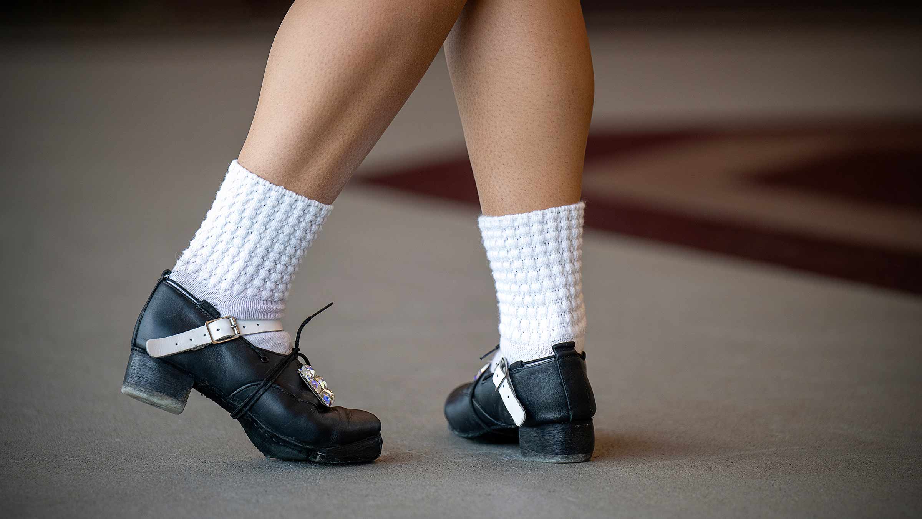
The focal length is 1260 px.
Seen from the camera, the thick shoe sole at (267, 441) lies at a depth of 106 centimetres.
The estimated depth of the surface at (561, 346) from the camera is 111 centimetres.
The camera is separated from the black leather dance shoe at (242, 380) by 105 centimetres.
From where the picture was taken, the black shoelace at (277, 370) is about 106 centimetres away.
Along the camera's viewing axis, the knitted sock cuff at (537, 279) is 112 centimetres out.
The segment joining the thick shoe sole at (267, 441) and the black leather dance shoe at (242, 380) has a length of 6 centimetres.
